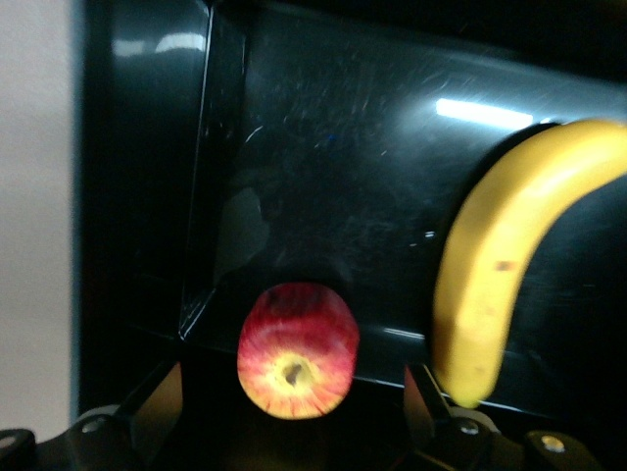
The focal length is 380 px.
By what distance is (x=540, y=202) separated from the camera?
0.606ft

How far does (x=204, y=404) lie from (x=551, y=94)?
26.7 cm

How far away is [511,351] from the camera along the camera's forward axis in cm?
25.6

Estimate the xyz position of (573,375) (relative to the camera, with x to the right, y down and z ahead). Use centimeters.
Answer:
(17.6, 9.3, 25.8)

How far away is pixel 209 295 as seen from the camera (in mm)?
255

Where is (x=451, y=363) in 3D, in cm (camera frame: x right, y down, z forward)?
(7.9, 7.2, 22.1)

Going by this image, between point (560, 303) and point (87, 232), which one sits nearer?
point (87, 232)

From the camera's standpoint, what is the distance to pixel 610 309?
9.57 inches

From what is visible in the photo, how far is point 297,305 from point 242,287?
6.1cm

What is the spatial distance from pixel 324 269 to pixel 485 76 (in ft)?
0.476

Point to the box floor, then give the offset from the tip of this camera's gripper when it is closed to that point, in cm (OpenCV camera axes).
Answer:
(343, 176), offset (2.6, -10.0, 6.4)

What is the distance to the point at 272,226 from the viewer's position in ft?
0.786

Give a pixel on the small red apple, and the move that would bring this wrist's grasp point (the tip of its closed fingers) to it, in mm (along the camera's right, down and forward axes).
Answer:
(297, 351), offset (1, -6, 26)

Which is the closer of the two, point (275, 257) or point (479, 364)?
point (479, 364)

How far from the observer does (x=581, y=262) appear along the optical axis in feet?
0.772

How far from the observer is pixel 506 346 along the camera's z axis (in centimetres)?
25.5

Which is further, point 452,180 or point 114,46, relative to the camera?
point 452,180

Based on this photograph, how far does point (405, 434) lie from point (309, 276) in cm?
11.6

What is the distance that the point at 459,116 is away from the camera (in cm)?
21.4

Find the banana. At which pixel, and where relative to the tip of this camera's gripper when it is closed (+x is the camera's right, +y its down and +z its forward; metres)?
(490, 275), offset (0.101, -0.044, 0.034)
